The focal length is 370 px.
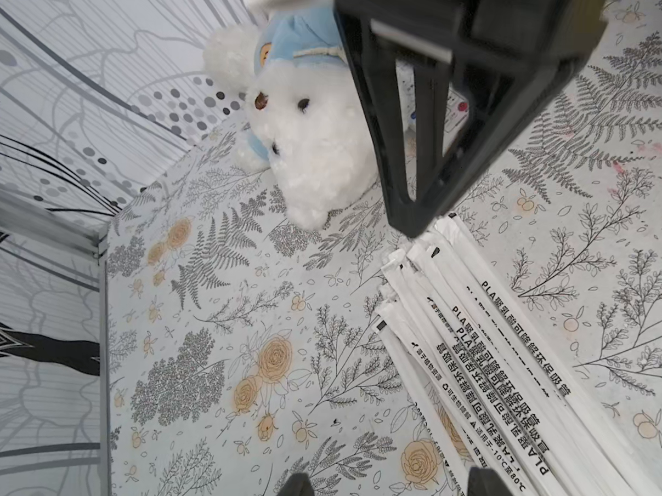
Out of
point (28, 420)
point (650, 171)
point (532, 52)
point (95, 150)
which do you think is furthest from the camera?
point (95, 150)

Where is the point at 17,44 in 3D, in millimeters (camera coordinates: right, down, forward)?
(-332, -203, 476)

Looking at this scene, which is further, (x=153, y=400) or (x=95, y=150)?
(x=95, y=150)

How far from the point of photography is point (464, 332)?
0.823ft

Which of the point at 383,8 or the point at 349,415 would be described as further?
the point at 349,415

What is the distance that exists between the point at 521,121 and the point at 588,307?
7.10 inches

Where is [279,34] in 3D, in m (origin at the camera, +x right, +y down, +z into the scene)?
(-0.042, -0.174, 0.350)

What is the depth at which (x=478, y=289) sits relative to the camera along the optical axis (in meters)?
0.262

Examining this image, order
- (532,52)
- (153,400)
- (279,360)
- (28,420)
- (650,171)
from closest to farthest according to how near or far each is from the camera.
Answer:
(532,52), (650,171), (279,360), (153,400), (28,420)

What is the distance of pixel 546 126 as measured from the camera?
29.1cm

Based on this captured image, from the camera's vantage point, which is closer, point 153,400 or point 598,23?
point 598,23

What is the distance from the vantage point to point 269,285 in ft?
1.271

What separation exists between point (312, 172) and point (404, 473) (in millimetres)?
227

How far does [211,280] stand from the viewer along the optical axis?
0.438 meters

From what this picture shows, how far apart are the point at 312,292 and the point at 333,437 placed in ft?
0.402

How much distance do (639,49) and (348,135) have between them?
0.793 ft

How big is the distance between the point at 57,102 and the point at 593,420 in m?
0.637

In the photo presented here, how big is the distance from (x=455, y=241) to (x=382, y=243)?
0.071m

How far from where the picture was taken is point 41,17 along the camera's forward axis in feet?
1.527

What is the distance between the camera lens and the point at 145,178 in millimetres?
618

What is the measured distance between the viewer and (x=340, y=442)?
0.282 m

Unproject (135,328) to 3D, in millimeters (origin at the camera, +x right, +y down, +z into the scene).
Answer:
(-227, 91, 476)

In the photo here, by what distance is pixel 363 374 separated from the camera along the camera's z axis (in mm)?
294
